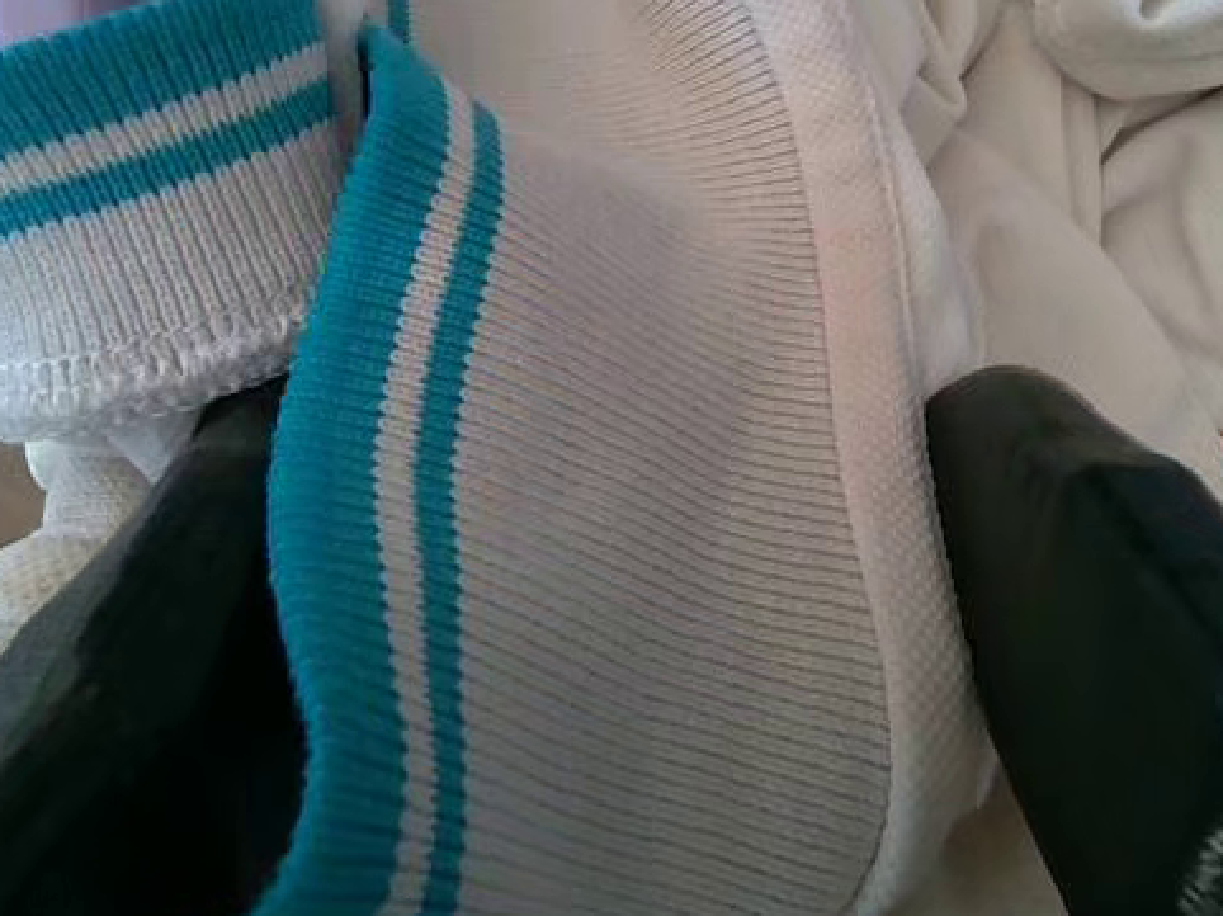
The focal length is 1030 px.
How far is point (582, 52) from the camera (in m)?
0.105
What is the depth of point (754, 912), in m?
0.075
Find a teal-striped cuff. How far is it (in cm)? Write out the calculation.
Position in the image: (110, 189)
Edge pixels: (72, 31), (183, 406)
Size in the image = √((183 − 72)² + (406 − 31)²) = 391 px
Real size ≈ 2.6 cm
Distance from the camera = focal length × real size / size in the image = 1030 × 2.6 / 391 = 6.8 cm
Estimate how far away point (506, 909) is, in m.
0.061
